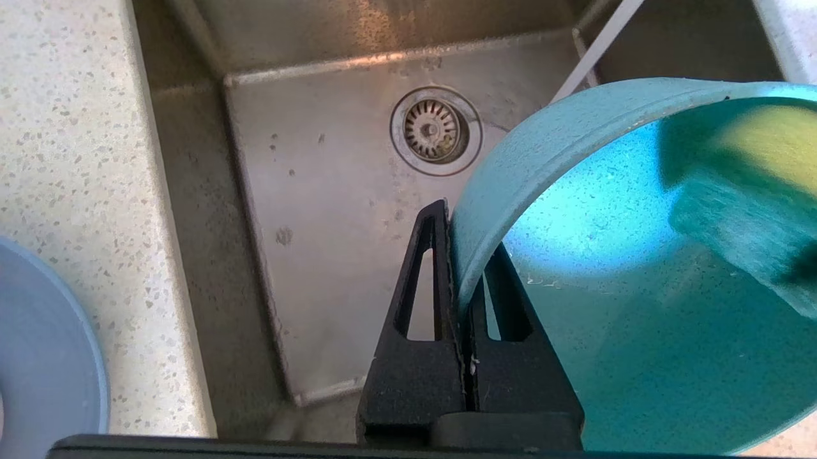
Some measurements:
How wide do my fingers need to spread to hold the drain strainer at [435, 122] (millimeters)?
108 millimetres
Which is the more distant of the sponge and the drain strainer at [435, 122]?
It's the drain strainer.
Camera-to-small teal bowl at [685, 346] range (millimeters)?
Its depth is about 143 millimetres.
